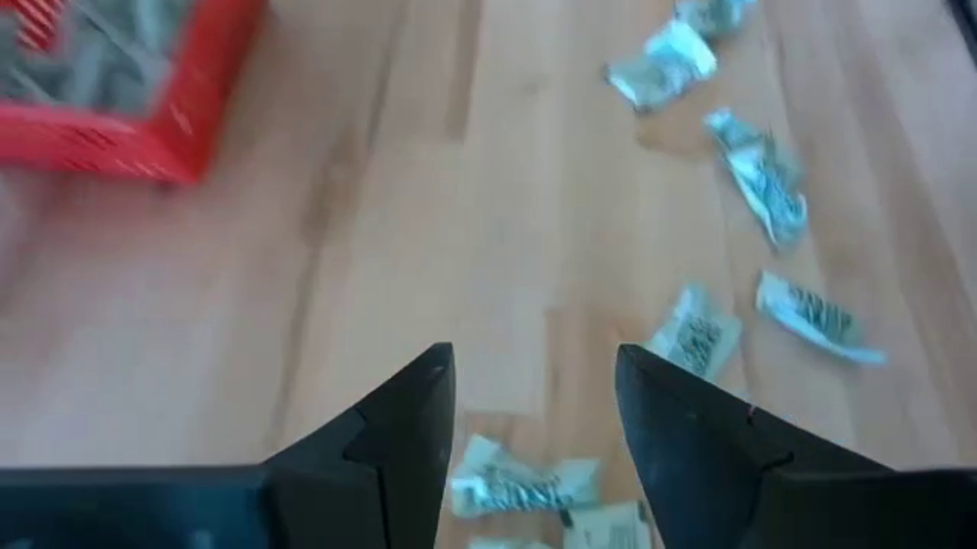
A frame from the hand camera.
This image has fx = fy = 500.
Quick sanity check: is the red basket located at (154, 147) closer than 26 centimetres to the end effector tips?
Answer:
Yes
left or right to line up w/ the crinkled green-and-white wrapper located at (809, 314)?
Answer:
right
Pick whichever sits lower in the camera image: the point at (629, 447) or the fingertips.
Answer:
The point at (629, 447)
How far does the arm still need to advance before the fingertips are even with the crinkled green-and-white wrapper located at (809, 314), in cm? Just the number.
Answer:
10.1
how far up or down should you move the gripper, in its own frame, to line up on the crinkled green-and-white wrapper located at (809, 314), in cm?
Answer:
3.3 down
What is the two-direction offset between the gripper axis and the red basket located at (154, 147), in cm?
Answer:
13.2 left, then 4.0 up
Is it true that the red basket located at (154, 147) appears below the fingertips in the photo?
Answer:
No
